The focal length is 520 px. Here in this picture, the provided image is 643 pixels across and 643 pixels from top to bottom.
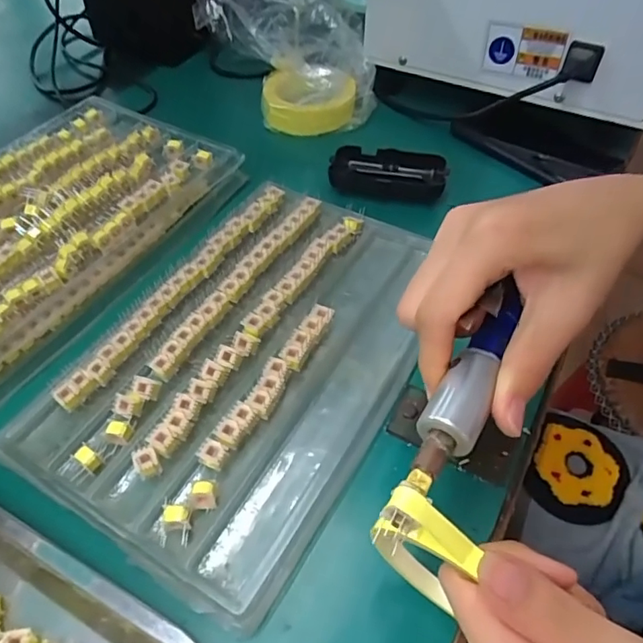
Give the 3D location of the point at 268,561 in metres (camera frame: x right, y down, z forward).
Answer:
(-0.030, 0.136, 0.287)

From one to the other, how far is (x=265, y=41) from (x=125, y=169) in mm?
268

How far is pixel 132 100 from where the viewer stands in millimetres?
658

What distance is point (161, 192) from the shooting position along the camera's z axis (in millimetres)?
451

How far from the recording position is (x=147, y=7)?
0.677 meters

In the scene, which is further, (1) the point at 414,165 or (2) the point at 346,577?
(1) the point at 414,165

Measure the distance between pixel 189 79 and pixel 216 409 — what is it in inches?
20.73

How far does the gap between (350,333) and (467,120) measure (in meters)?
0.301

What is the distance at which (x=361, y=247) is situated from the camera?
1.497ft

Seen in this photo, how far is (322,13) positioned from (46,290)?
1.385 ft

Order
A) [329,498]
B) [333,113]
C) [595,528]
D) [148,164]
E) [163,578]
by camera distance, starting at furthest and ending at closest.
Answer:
[333,113] → [148,164] → [595,528] → [329,498] → [163,578]

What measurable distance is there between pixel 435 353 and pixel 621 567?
0.327 metres

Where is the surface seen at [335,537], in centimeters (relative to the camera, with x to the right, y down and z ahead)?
(0.8, 13.0, 30.7)

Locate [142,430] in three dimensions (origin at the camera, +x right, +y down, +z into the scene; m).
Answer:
(-0.120, 0.073, 0.341)

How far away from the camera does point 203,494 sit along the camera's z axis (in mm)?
299

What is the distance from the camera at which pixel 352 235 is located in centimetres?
45.6

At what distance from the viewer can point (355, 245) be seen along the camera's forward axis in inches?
18.00

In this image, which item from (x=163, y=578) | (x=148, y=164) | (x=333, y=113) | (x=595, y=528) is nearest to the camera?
(x=163, y=578)

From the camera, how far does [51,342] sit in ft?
1.292

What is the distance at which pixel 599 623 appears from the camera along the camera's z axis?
0.586 feet

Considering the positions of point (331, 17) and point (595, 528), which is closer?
point (595, 528)

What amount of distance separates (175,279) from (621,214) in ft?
0.998

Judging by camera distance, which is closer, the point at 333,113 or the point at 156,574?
the point at 156,574
